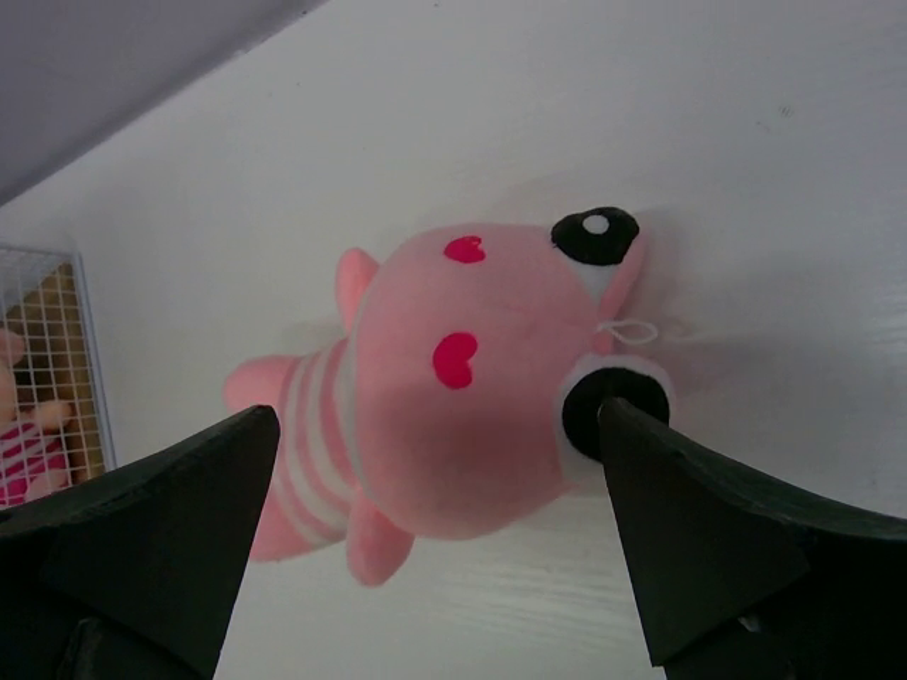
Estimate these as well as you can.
[request] Nearer to the end effector: the toy at (442, 421) or the small fin at (379, 546)? Tell me briefly.
[reply] The toy is nearest.
